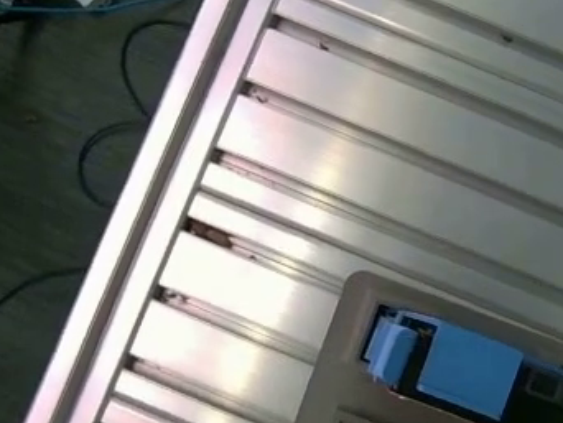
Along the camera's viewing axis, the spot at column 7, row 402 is 1.22 m out.
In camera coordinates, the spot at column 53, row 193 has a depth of 1.26 m.
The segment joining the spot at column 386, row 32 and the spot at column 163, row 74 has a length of 0.96 m.
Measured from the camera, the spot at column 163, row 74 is 1.27 m away.
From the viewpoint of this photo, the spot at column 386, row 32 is 0.37 m away.
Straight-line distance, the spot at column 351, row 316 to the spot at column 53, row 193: 1.03 m.
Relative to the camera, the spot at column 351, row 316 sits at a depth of 0.33 m.
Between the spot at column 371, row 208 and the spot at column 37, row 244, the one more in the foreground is the spot at column 371, row 208.
